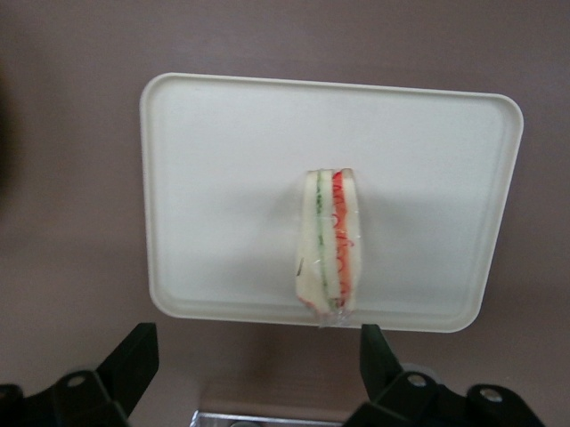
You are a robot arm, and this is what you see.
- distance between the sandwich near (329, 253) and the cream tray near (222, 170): 5.7 inches.
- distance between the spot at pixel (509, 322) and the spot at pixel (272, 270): 11.4 inches.
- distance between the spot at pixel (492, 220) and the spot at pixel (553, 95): 5.3 inches.
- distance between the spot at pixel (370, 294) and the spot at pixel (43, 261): 14.9 inches.
